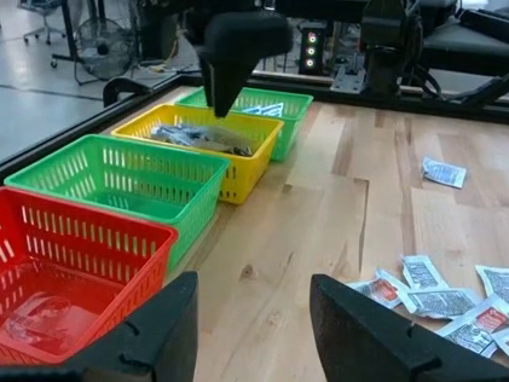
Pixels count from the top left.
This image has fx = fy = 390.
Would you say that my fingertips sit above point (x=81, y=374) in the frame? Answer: yes
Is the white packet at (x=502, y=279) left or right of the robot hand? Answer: right
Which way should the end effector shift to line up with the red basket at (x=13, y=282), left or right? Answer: left
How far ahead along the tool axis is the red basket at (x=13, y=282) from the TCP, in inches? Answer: ~6.8 inches
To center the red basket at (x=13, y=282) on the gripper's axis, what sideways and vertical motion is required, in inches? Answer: 6.8 inches to the left, then 3.7 inches down
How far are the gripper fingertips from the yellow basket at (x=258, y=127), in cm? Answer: ~39.4 centimeters
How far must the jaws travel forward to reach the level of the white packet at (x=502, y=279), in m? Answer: ~0.189 meters
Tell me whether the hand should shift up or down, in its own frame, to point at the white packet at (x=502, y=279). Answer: down
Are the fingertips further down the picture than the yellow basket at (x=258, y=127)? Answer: yes
